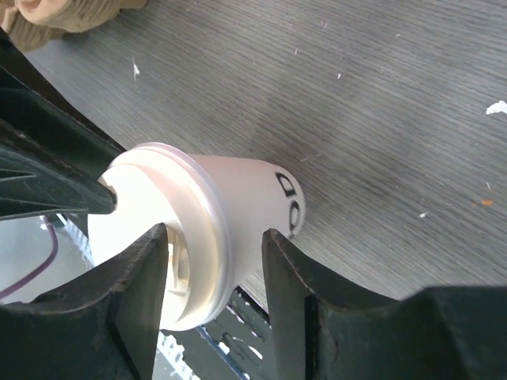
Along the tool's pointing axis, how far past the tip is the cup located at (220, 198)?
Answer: 9 mm
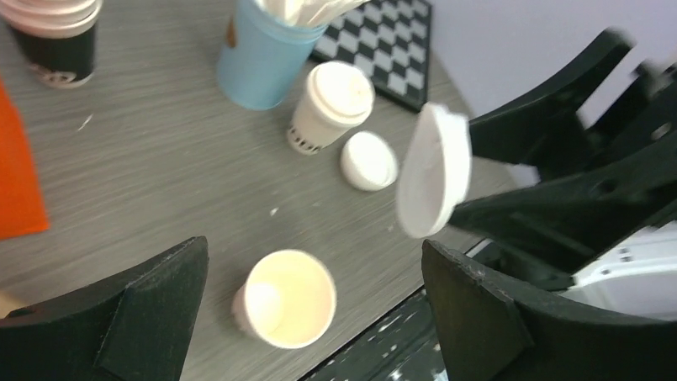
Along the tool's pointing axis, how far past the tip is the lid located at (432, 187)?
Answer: 62 mm
